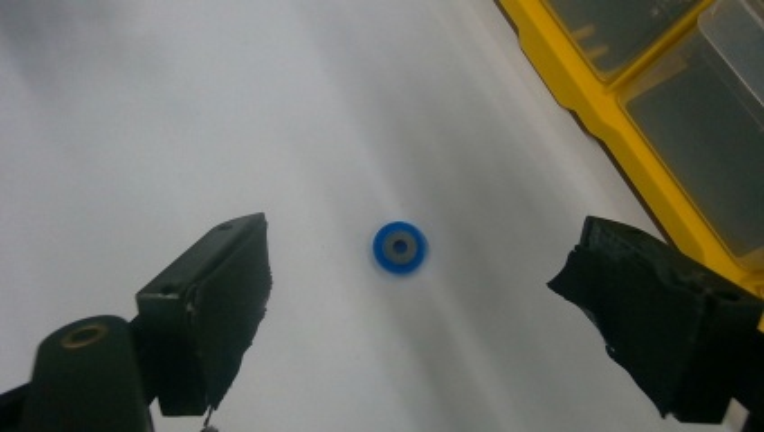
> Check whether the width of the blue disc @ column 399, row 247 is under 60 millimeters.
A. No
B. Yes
B. Yes
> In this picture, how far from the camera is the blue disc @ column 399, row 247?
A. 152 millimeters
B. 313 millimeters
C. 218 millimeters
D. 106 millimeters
C. 218 millimeters
